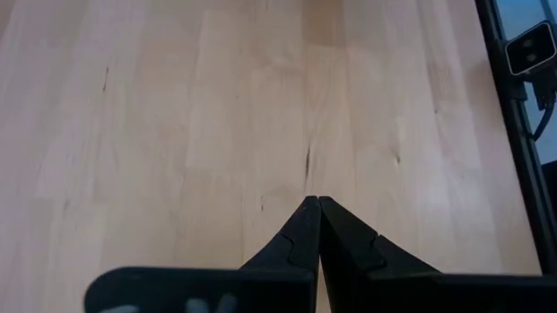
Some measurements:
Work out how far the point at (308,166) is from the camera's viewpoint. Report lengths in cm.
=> 24 centimetres
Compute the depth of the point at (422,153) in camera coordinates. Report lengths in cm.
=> 27 centimetres
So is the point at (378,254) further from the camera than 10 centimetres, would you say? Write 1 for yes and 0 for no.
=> 0
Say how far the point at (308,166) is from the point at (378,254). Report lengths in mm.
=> 178 millimetres
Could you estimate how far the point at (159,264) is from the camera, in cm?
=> 19 centimetres
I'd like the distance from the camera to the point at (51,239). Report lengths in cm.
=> 19 centimetres
